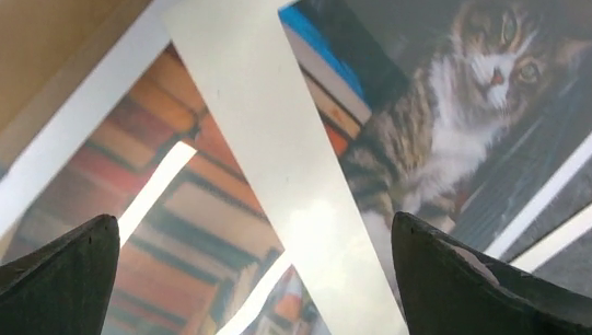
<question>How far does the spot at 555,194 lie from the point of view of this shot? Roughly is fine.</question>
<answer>Roughly 36 centimeters.</answer>
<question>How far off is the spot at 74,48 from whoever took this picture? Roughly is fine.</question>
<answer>Close to 19 centimeters.</answer>
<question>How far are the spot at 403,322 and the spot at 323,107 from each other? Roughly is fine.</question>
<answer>Estimated: 18 centimeters.</answer>
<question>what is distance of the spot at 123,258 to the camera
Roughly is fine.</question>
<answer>Its depth is about 23 centimeters.</answer>
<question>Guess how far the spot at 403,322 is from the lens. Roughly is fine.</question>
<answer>I'd estimate 34 centimeters.</answer>
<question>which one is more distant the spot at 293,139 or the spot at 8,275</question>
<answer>That would be the spot at 293,139.</answer>
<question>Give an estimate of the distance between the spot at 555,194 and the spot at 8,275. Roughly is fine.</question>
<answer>Straight line: 37 centimeters.</answer>
